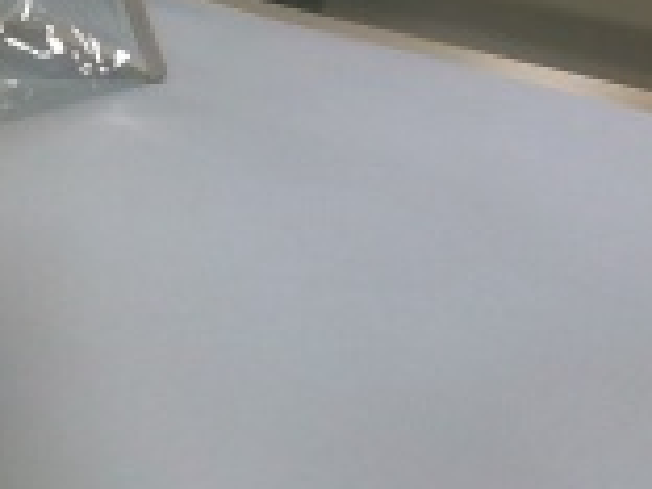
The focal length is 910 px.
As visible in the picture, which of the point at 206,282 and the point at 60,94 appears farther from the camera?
the point at 60,94

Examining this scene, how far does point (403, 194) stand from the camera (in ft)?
1.215

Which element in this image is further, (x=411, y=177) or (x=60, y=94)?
(x=60, y=94)

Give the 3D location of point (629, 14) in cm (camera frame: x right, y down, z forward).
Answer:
(47.2, -35.9, 140.2)

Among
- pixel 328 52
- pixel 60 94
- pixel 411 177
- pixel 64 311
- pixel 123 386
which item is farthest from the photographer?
pixel 328 52

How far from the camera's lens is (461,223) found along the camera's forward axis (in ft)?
1.145

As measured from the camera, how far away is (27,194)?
35.9cm

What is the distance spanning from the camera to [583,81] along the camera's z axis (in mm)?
574

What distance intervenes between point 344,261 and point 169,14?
1.191 ft

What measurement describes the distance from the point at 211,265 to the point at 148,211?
0.050 meters

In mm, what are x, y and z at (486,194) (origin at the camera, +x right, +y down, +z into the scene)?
(66, -21, 373)

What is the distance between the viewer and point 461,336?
0.279 metres

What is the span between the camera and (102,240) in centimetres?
32.5

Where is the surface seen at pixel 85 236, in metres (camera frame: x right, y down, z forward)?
(-0.087, -0.003, 0.329)

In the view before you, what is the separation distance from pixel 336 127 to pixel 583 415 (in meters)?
0.225

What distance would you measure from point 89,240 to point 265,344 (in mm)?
91

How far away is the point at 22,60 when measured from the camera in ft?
1.500

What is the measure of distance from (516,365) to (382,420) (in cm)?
4.8

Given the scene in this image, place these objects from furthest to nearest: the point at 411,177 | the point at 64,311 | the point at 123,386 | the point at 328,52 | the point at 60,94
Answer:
the point at 328,52 > the point at 60,94 > the point at 411,177 > the point at 64,311 > the point at 123,386

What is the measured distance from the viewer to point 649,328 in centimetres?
28.7

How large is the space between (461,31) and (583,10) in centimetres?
23.3

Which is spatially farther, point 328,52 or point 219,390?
point 328,52

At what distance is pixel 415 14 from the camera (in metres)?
1.656
